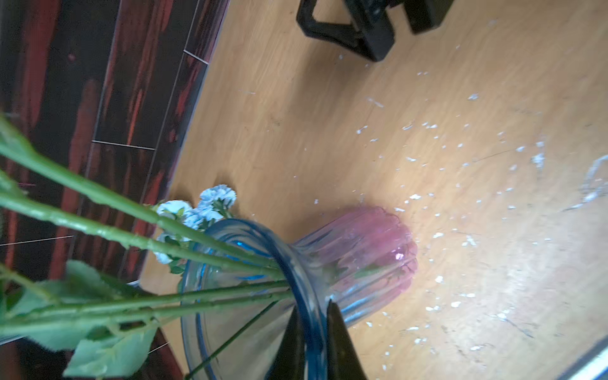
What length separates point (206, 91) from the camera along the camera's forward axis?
452 millimetres

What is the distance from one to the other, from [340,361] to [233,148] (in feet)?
1.321

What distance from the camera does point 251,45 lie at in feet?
1.268

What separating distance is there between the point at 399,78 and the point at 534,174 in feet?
0.562

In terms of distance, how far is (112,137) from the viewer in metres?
0.438

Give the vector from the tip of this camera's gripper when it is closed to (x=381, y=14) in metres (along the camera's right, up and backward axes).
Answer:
(0.037, 0.140, -0.018)

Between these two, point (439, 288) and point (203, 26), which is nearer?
point (439, 288)

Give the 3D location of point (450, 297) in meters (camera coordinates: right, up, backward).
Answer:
(0.160, -0.114, -0.246)

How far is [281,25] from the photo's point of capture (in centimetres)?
35.6

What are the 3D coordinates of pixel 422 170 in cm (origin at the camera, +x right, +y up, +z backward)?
(13.4, 2.5, -25.8)

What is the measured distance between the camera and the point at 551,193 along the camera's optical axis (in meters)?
0.205

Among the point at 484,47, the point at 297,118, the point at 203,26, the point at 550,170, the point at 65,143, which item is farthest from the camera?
the point at 203,26

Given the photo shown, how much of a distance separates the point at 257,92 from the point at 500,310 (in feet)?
1.443

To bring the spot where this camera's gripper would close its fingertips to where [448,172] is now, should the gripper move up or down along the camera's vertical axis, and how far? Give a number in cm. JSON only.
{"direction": "up", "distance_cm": 7.2}

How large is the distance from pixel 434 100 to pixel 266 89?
26.4 cm

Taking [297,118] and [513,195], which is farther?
[297,118]

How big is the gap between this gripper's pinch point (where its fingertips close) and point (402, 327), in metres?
0.237

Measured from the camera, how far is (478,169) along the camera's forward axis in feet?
0.762

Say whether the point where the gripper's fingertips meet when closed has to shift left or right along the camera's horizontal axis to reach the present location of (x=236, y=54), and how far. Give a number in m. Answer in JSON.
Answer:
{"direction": "left", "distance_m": 0.144}

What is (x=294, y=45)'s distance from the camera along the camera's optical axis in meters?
0.344

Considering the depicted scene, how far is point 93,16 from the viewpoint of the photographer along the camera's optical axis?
1.116 ft

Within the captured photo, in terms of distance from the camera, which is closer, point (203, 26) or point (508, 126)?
point (508, 126)

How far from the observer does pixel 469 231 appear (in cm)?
23.6

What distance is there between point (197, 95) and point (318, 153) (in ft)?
1.211

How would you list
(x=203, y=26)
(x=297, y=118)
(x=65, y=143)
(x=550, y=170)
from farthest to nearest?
(x=203, y=26)
(x=65, y=143)
(x=297, y=118)
(x=550, y=170)

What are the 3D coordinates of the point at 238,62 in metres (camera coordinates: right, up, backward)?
(-0.139, 0.231, -0.403)

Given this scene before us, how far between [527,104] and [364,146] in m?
0.166
